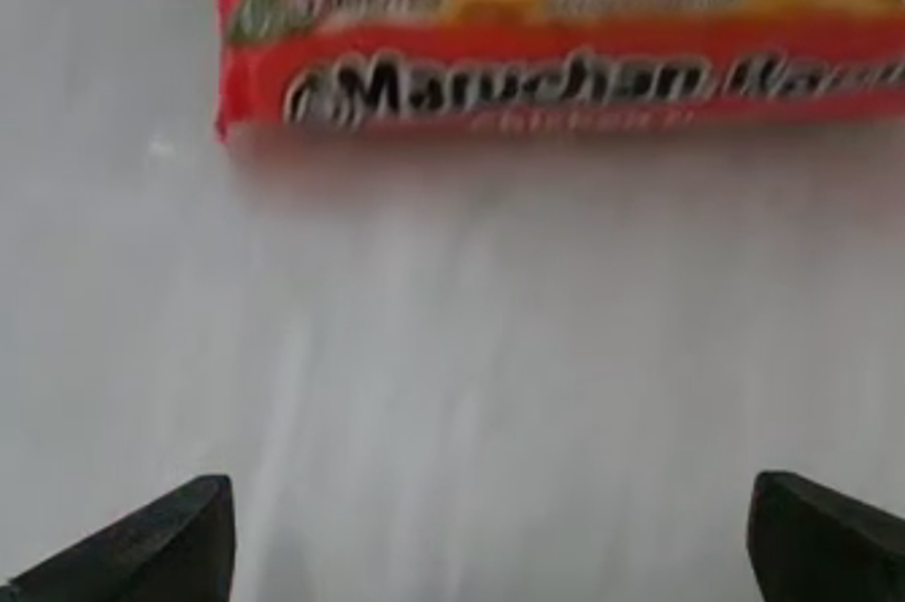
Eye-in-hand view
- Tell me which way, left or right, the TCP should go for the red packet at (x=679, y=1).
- Right, as far as I can tell.
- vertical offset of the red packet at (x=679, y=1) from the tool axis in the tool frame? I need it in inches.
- Go 2.5 in up.
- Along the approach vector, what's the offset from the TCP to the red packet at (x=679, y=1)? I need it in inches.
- Something like 1.2 in.
